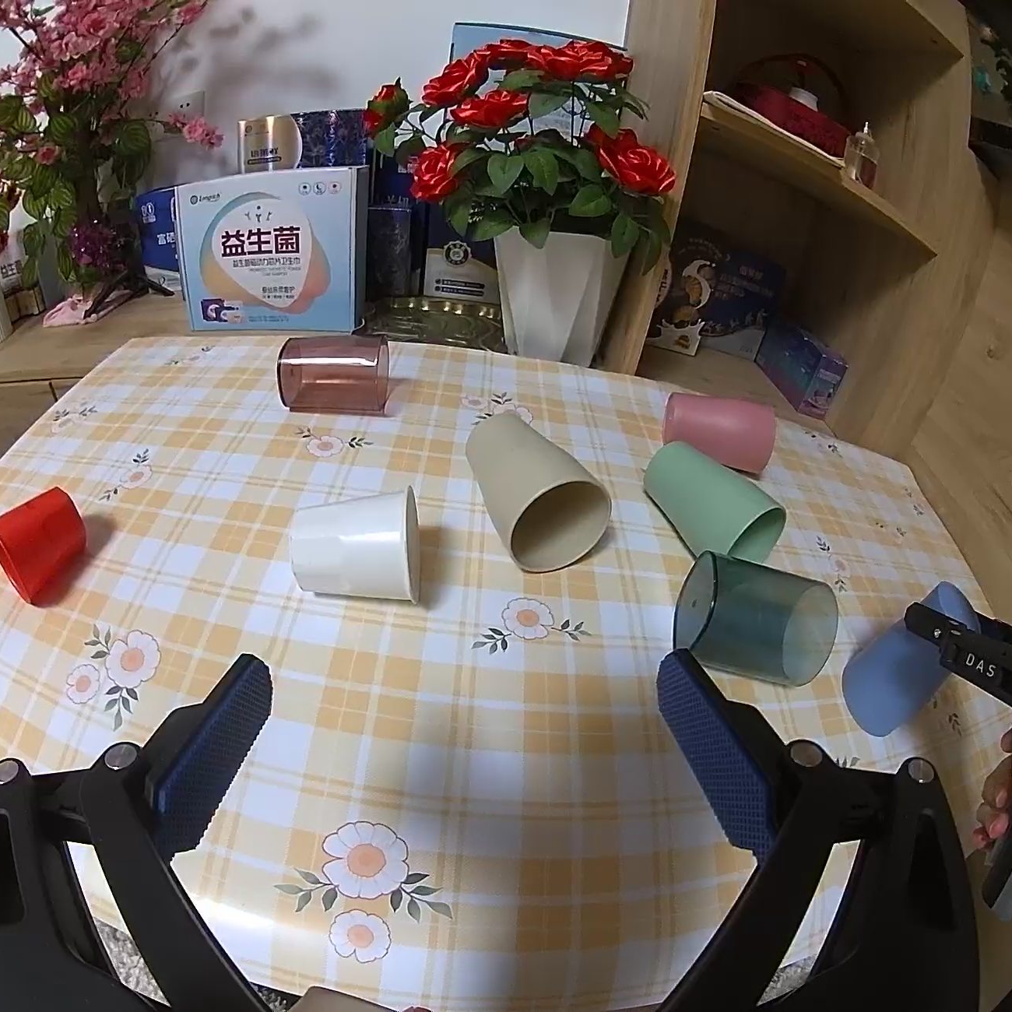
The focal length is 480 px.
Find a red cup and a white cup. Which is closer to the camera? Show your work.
Red cup: at (735, 433), depth: about 39.1 cm
White cup: at (358, 546), depth: about 24.1 cm
Compare the depths: 24.1 < 39.1
Answer: white cup
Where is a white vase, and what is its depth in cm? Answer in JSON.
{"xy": [557, 293], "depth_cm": 49.2}
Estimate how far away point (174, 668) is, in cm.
22.4
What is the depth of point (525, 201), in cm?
40.0
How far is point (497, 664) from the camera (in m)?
0.255
